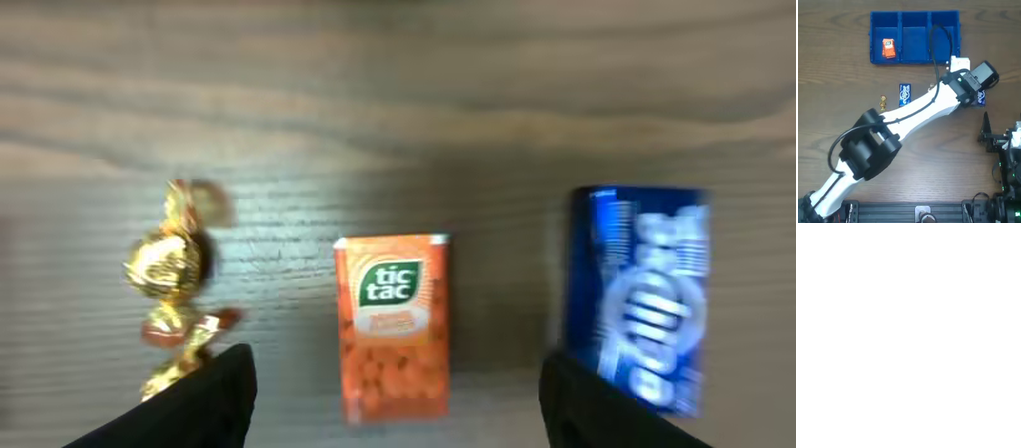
How far do the arm's fingertips sit from the gold-wrapped candy at [168, 266]?
9.1 cm
lateral offset of the blue gum pack at [637, 313] from the gripper fingers?
right 7.9 cm
From where this photo was taken, how far away is the blue gum pack at [637, 313]?
13.1 cm
